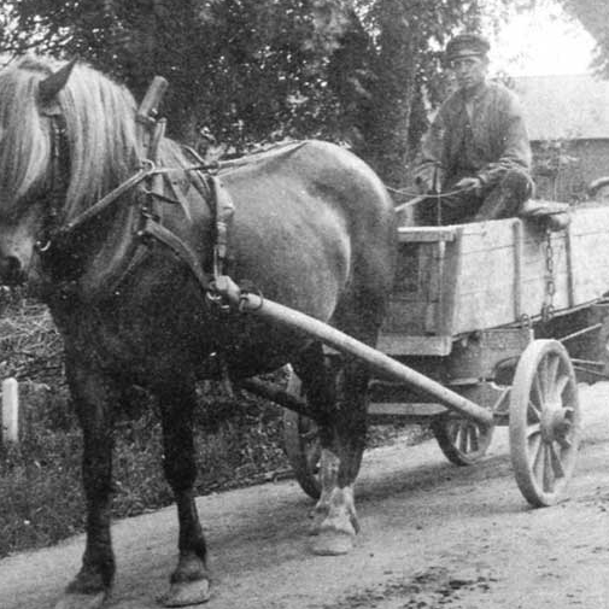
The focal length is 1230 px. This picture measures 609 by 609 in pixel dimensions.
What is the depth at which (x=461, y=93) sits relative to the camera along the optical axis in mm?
7422

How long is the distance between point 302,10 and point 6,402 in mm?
4089

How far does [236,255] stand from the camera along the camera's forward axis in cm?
529

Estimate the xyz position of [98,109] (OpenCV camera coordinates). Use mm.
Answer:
(-786, -745, 4674)

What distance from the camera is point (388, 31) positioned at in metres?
11.4

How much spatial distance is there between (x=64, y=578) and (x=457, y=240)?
2.58 meters

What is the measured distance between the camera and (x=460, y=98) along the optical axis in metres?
7.43

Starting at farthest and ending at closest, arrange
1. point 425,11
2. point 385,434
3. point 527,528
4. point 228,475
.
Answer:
point 425,11 → point 385,434 → point 228,475 → point 527,528

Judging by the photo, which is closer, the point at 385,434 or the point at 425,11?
the point at 385,434

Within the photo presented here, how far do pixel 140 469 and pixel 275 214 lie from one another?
2556mm

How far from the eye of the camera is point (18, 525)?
631 centimetres

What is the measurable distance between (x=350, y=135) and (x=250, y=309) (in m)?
6.52

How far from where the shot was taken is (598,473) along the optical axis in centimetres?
724

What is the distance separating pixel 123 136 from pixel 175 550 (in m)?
2.16

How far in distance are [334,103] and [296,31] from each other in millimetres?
1648

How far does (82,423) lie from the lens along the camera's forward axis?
4956 millimetres

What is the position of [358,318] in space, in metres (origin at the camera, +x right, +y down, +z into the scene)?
(0.28, 0.07, 6.30)

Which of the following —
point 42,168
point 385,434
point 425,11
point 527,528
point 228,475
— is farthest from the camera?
point 425,11

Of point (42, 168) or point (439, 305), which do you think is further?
point (439, 305)

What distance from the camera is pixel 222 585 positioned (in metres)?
5.26

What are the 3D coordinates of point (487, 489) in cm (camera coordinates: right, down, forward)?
(105, 105, 700)

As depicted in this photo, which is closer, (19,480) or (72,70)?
(72,70)

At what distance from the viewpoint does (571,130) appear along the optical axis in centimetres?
2626
